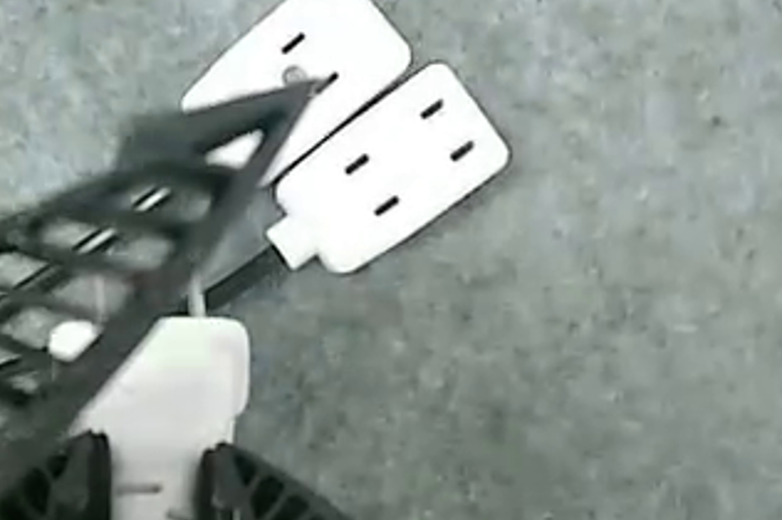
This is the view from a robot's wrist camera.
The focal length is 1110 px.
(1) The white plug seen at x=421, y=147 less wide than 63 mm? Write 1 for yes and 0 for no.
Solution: 1
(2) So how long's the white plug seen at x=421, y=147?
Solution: 5.7 cm
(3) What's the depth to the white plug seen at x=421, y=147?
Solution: 25.7 cm
